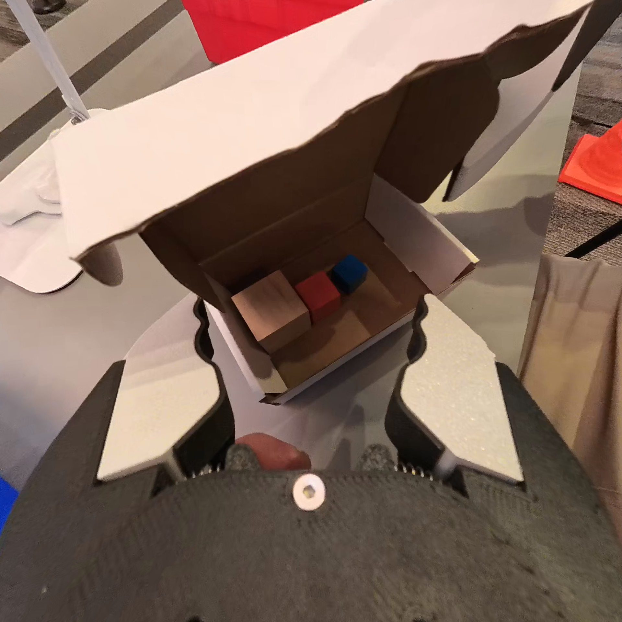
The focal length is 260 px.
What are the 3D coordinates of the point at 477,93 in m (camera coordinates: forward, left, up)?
(0.110, -0.070, 0.092)

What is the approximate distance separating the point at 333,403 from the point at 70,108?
0.41 meters

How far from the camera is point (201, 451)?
67mm

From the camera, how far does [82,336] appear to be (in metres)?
0.22

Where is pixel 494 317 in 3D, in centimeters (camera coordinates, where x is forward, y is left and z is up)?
(20.3, -14.3, -0.5)

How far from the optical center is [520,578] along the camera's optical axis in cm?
4.0

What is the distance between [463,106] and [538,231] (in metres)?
0.17

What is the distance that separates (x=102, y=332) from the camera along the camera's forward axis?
219mm

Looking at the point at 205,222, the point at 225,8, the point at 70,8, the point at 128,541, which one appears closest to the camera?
the point at 128,541

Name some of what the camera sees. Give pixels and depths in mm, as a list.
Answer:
- grey table (67, 336): 220 mm
- white mailer box (336, 366): 182 mm

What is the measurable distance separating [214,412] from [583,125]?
6.536 feet

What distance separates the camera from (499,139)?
126 millimetres

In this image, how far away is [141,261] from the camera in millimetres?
244

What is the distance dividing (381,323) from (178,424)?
16.5 centimetres

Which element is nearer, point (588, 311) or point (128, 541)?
point (128, 541)

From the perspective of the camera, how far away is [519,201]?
242 mm

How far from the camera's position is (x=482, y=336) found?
19.9 cm

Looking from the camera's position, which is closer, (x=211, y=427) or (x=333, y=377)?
(x=211, y=427)
